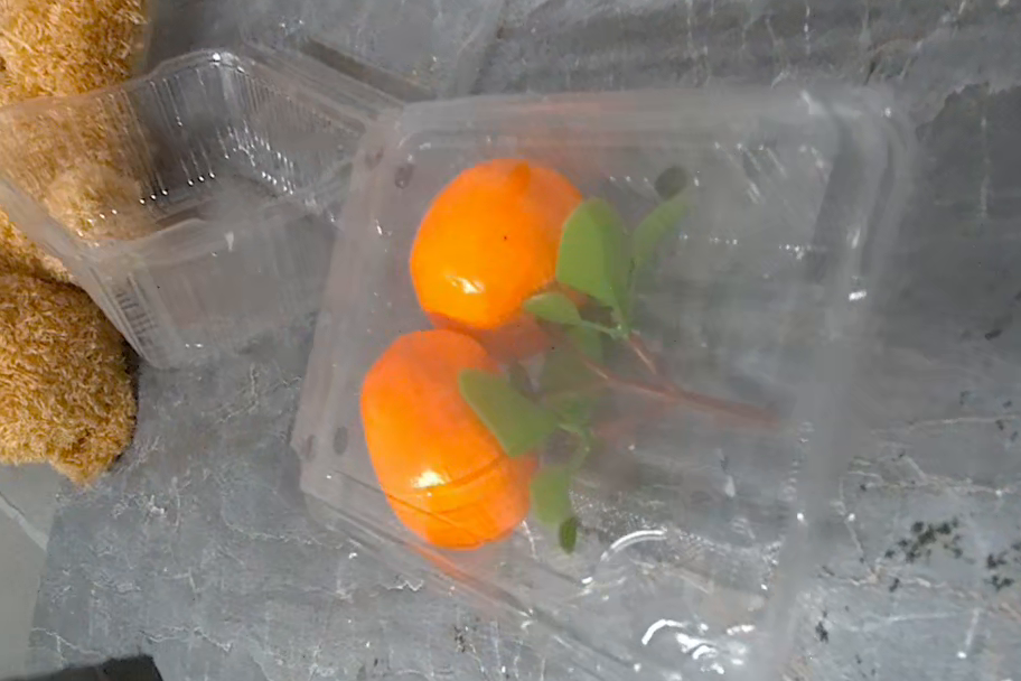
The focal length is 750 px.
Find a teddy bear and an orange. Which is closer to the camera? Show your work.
Teddy bear: pixel (29, 22), depth ≈ 36.8 cm
Orange: pixel (455, 485), depth ≈ 20.3 cm
Compare the depths: 20.3 < 36.8
Closer: orange
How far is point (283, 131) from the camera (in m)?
0.380
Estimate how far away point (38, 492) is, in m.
0.542
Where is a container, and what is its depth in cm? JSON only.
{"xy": [708, 470], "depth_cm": 23.4}
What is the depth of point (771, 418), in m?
0.224
